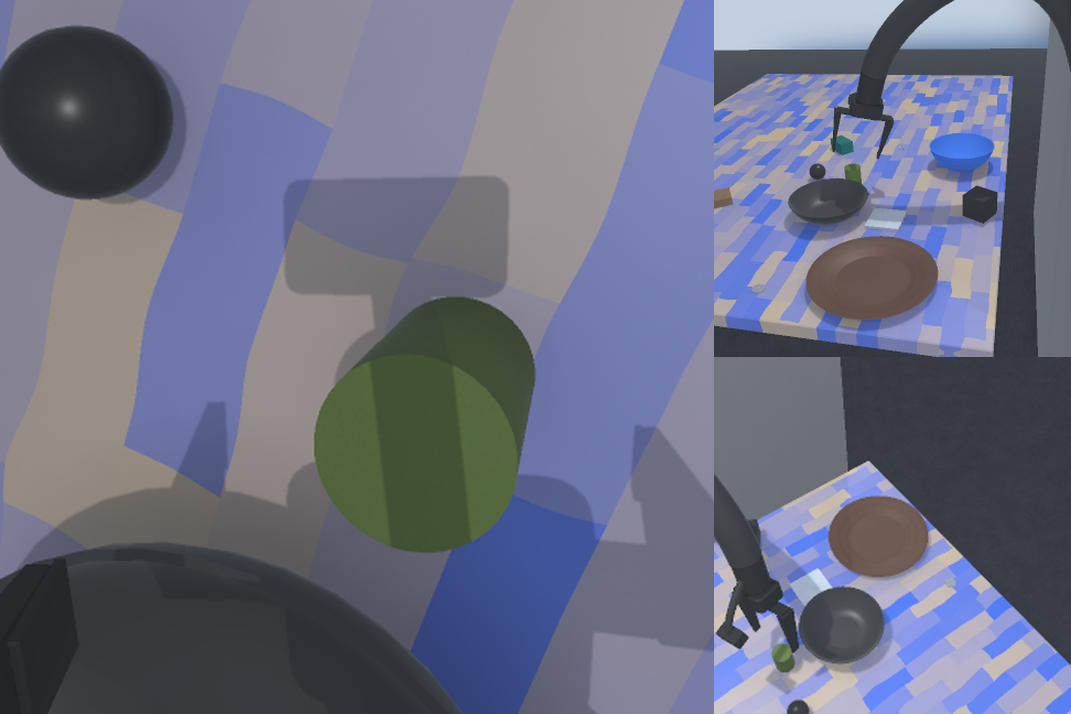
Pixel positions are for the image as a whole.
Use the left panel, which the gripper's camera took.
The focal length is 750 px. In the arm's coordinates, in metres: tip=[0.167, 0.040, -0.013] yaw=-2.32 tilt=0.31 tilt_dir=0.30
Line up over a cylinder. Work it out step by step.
Cylinder: pixel (430, 426)
Going straight down, the gripper lands at: (471, 490)
Offset right in the image ≈ -0.008 m
Offset up in the image ≈ 0.012 m
Image right, in the arm's axes = (cos(yaw), sin(yaw)) = (cos(-2.32), sin(-2.32)) = (-0.681, -0.732)
Image up, in the arm's axes = (-sin(yaw), cos(yaw)) = (0.732, -0.681)
Move = offset right × image right + offset up × image up = -0.008 × (-0.681, -0.732) + 0.012 × (0.732, -0.681) = (0.014, -0.002) m
Goal = tip + move = (0.167, 0.040) + (0.014, -0.002) = (0.181, 0.038) m
Length of the move = √(0.014² + (-0.002)²) = 0.014 m
Lined up before moving (within 0.02 m)? 0.014 < 0.02, so yes
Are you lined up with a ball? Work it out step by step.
Ball: pixel (83, 112)
Going straight down, the gripper lands at: (471, 490)
Offset right in the image ≈ -0.092 m
Offset up in the image ≈ 0.071 m
Image right, in the arm's axes = (cos(yaw), sin(yaw)) = (cos(-2.32), sin(-2.32)) = (-0.681, -0.732)
Image up, in the arm's axes = (-sin(yaw), cos(yaw)) = (0.732, -0.681)
Move = offset right × image right + offset up × image up = -0.092 × (-0.681, -0.732) + 0.071 × (0.732, -0.681) = (0.115, 0.019) m
Goal = tip + move = (0.167, 0.040) + (0.115, 0.019) = (0.282, 0.059) m
Length of the move = √(0.115² + 0.019²) = 0.117 m
Lined up (within 0.02 m)? 0.117 ≥ 0.02, so no
